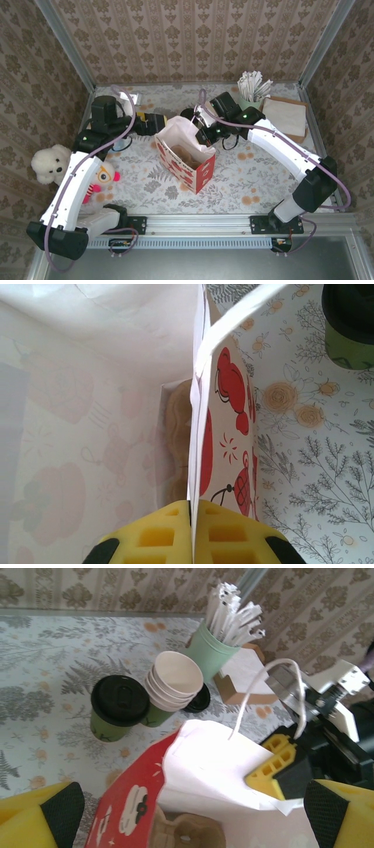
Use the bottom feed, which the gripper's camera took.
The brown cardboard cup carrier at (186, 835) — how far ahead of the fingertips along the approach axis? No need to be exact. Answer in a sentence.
Measured along the approach axis, the fingertips are short of the brown cardboard cup carrier at (186, 835) by 18 cm.
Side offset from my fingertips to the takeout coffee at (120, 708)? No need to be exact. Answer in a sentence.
The lateral move that lines the hand up with the takeout coffee at (120, 708) is 10 cm to the left.
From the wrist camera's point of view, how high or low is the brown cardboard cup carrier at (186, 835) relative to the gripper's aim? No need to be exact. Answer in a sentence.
The up/down offset of the brown cardboard cup carrier at (186, 835) from the tool axis, in the gripper's own frame, is 28 cm down.
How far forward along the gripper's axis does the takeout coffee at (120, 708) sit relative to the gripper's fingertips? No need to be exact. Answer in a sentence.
Along the gripper's pointing direction, the takeout coffee at (120, 708) lies ahead of the fingertips by 22 cm.
